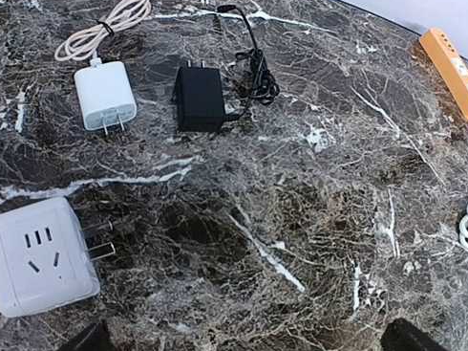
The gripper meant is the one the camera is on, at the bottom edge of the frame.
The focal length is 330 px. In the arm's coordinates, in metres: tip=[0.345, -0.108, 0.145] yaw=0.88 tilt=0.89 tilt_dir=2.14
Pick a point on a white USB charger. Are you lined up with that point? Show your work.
White USB charger: pixel (104, 96)
Spot straight below the gripper: (182, 325)
Gap right in the picture ≈ -0.072 m
Gap up in the picture ≈ 0.155 m
Picture right, in the arm's axes = (cos(yaw), sin(yaw)) = (cos(0.88), sin(0.88)) = (0.637, 0.771)
Picture up, in the arm's axes = (-sin(yaw), cos(yaw)) = (-0.771, 0.637)
Move = gap right · picture right + gap up · picture up = -0.072 · (0.637, 0.771) + 0.155 · (-0.771, 0.637) = (-0.165, 0.043) m
New position = tip + move = (0.345, -0.108) + (-0.165, 0.043) = (0.180, -0.065) m
Length of the move = √((-0.165)² + 0.043²) = 0.171 m
Lined up (within 0.02 m)? 0.171 ≥ 0.02, so no
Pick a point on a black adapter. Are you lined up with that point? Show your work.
Black adapter: pixel (199, 98)
Spot straight below the gripper: (182, 325)
Gap right in the picture ≈ -0.001 m
Gap up in the picture ≈ 0.166 m
Picture right, in the arm's axes = (cos(yaw), sin(yaw)) = (cos(0.88), sin(0.88)) = (0.637, 0.771)
Picture up, in the arm's axes = (-sin(yaw), cos(yaw)) = (-0.771, 0.637)
Move = gap right · picture right + gap up · picture up = -0.001 · (0.637, 0.771) + 0.166 · (-0.771, 0.637) = (-0.129, 0.105) m
New position = tip + move = (0.345, -0.108) + (-0.129, 0.105) = (0.216, -0.003) m
Length of the move = √((-0.129)² + 0.105²) = 0.166 m
Lined up (within 0.02 m)? 0.166 ≥ 0.02, so no
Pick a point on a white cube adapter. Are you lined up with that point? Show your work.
White cube adapter: pixel (37, 256)
Spot straight below the gripper: (182, 325)
Gap right in the picture ≈ -0.089 m
Gap up in the picture ≈ 0.032 m
Picture right, in the arm's axes = (cos(yaw), sin(yaw)) = (cos(0.88), sin(0.88)) = (0.637, 0.771)
Picture up, in the arm's axes = (-sin(yaw), cos(yaw)) = (-0.771, 0.637)
Move = gap right · picture right + gap up · picture up = -0.089 · (0.637, 0.771) + 0.032 · (-0.771, 0.637) = (-0.081, -0.048) m
New position = tip + move = (0.345, -0.108) + (-0.081, -0.048) = (0.264, -0.156) m
Length of the move = √((-0.081)² + (-0.048)²) = 0.094 m
Lined up (within 0.02 m)? 0.094 ≥ 0.02, so no
